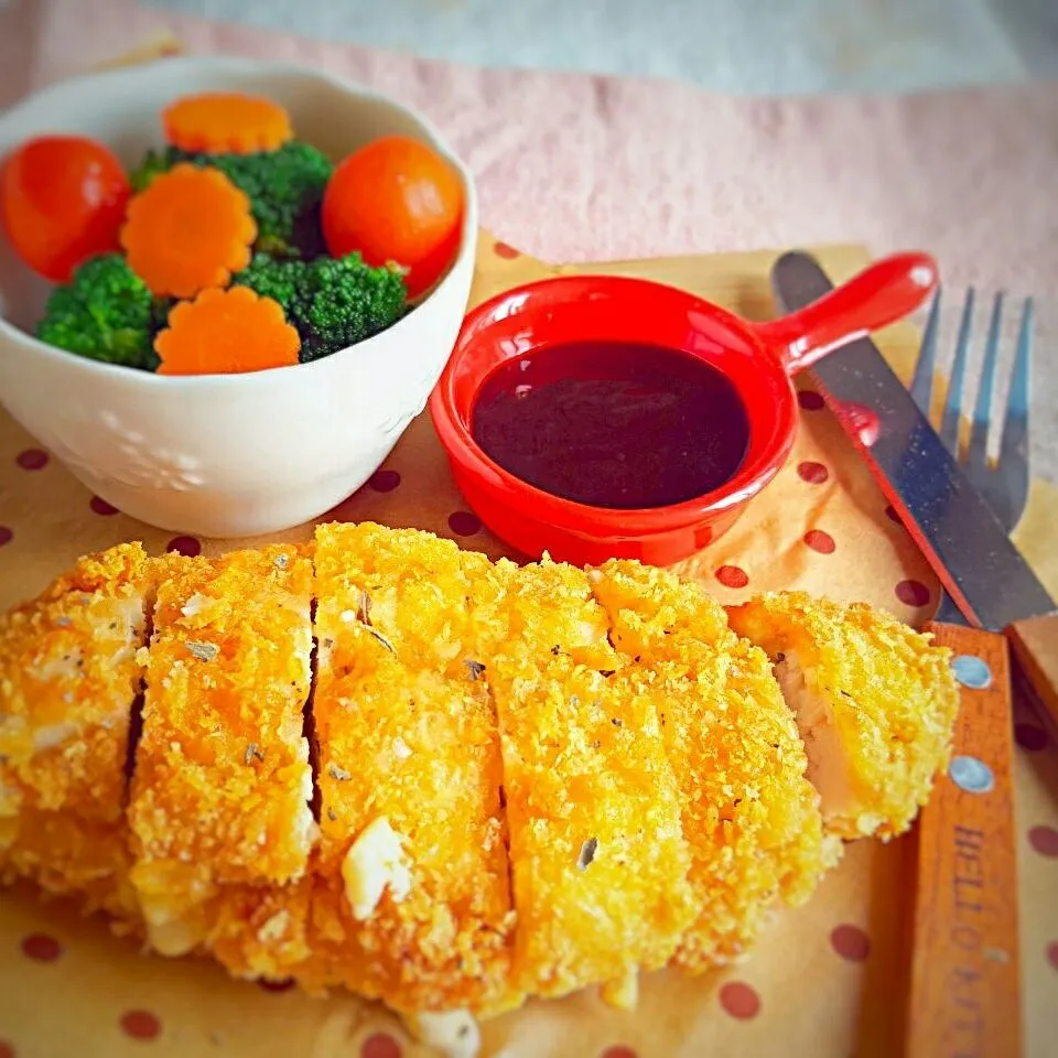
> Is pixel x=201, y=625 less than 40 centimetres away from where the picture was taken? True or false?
True.
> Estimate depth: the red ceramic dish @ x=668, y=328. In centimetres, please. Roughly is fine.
Around 42 centimetres.
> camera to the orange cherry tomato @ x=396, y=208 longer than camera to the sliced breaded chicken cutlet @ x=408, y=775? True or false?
True.
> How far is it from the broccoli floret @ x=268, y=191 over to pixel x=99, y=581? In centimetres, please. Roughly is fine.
Around 11 centimetres.
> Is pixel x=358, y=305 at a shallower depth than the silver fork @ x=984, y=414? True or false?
True.
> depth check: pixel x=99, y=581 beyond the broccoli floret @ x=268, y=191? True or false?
False.
